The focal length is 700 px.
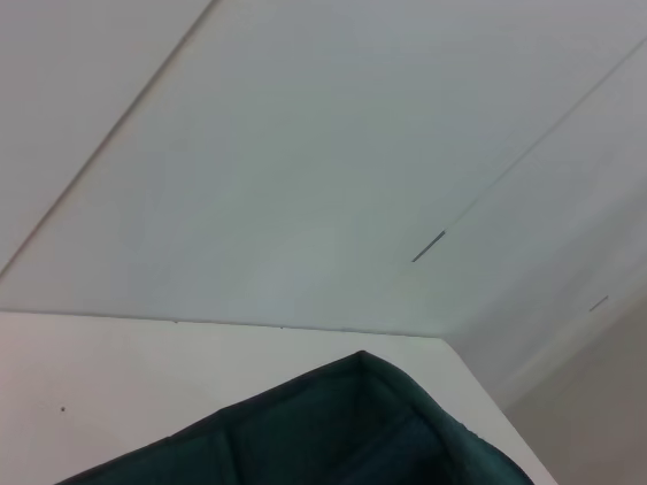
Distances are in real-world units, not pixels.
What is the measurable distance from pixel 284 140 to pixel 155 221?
0.089 meters

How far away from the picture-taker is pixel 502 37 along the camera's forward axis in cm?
45.0

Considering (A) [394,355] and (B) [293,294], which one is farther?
(A) [394,355]

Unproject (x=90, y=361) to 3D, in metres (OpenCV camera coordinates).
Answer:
(-0.140, 0.071, 0.422)

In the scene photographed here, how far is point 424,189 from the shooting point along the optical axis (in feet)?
1.822

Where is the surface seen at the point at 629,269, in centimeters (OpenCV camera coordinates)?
(50.3, 4.5, 116.2)

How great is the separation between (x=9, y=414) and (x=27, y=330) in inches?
2.43

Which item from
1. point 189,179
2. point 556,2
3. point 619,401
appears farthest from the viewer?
point 619,401

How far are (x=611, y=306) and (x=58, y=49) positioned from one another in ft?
4.104

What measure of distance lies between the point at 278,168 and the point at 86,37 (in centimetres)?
16.1

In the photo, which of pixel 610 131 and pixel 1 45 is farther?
pixel 610 131

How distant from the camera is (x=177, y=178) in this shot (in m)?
0.391

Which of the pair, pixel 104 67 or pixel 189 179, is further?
pixel 189 179

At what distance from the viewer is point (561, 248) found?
2.873 ft

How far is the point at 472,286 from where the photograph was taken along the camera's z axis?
810 millimetres

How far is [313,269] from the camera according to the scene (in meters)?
0.563

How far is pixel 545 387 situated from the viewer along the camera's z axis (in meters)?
1.570

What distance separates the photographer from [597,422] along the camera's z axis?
59.05 inches

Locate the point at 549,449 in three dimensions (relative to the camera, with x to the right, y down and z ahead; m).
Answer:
(0.497, 0.457, 1.548)

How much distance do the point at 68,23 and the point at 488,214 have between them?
0.466 meters

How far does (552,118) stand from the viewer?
1.897 ft

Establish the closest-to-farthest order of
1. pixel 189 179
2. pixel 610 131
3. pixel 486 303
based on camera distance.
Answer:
1. pixel 189 179
2. pixel 610 131
3. pixel 486 303

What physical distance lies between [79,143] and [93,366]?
0.151 meters
